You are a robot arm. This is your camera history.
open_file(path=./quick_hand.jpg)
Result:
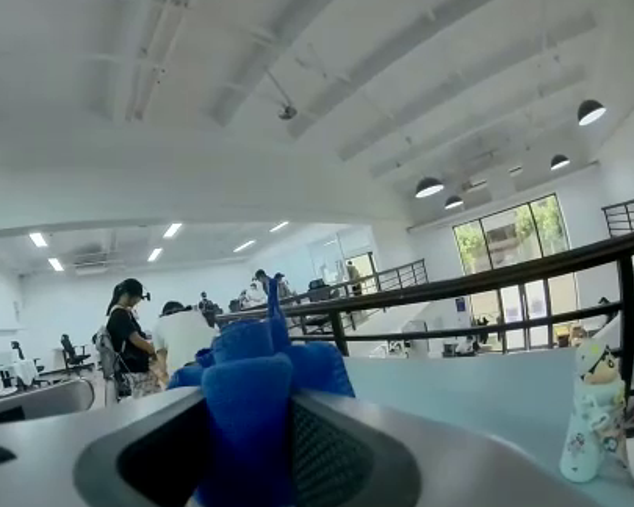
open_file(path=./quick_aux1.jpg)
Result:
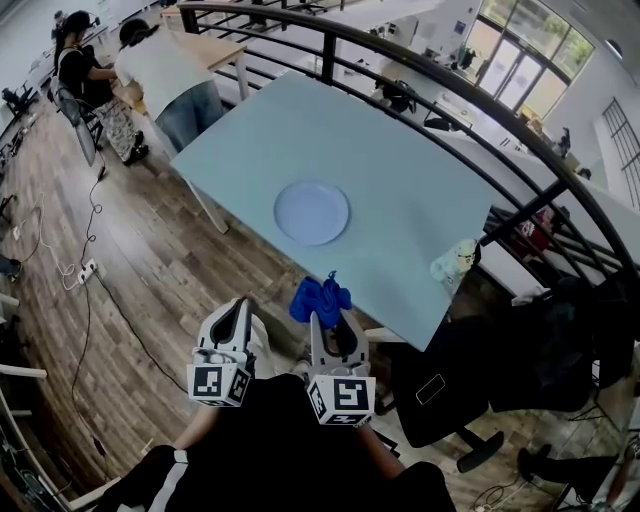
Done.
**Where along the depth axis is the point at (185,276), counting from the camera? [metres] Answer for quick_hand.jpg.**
5.74

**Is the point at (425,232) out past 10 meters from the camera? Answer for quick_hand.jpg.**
no

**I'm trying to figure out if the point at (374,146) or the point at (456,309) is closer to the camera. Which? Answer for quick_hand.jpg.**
point at (374,146)

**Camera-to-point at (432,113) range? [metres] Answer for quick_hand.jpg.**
4.15

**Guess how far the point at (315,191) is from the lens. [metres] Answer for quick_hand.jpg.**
4.39

